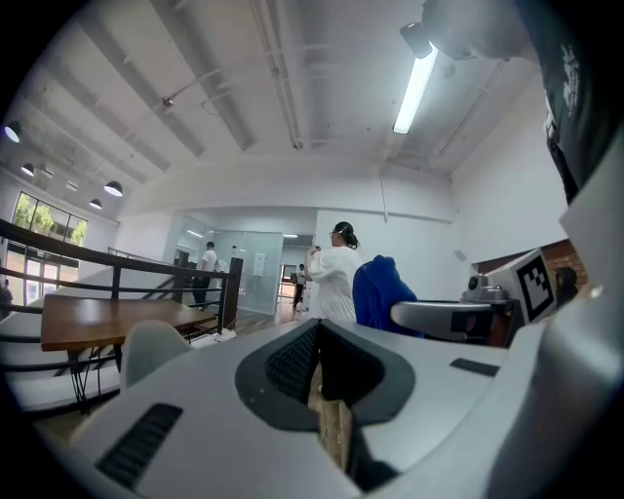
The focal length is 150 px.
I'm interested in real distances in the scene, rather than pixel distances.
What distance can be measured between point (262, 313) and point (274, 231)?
7.463 ft

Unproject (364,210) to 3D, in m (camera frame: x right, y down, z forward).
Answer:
(0.731, -0.577, 2.082)

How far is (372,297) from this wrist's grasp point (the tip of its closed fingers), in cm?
5.7

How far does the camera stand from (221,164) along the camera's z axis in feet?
8.500

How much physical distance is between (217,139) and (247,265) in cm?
321.3

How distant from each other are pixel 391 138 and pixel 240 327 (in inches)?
161.49

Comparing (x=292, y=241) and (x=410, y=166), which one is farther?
(x=292, y=241)

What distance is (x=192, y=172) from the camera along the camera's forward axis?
8.691 ft

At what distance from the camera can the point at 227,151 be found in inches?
102.98

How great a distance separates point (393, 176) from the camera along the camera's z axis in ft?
7.260

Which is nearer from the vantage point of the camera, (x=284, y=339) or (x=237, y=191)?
(x=284, y=339)

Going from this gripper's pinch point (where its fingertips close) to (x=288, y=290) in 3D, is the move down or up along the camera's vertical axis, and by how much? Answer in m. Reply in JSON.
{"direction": "down", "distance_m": 1.246}

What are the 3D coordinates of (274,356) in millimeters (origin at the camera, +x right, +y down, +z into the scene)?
(-19, 52, 61)

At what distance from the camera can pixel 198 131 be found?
2.023 m

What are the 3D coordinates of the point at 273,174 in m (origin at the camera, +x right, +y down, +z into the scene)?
(-0.714, -1.288, 2.356)

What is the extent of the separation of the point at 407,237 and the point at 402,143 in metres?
1.493

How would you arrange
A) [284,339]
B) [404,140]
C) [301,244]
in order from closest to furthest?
[284,339] → [404,140] → [301,244]

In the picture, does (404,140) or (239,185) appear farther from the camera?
(239,185)

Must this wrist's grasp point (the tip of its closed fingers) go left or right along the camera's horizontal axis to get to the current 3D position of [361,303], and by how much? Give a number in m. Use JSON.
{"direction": "right", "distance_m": 0.043}

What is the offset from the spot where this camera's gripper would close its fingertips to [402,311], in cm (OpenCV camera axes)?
(7.3, 0.4, 0.9)

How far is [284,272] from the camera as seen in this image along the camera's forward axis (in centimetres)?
446.0

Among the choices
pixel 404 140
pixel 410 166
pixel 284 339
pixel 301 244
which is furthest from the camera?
pixel 301 244

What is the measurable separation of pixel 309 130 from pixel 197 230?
155.64 inches

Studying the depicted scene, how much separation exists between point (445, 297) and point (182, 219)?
575.4 centimetres

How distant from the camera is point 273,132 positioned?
2.188m

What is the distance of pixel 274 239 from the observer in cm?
411.6

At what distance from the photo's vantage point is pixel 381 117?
1.620 meters
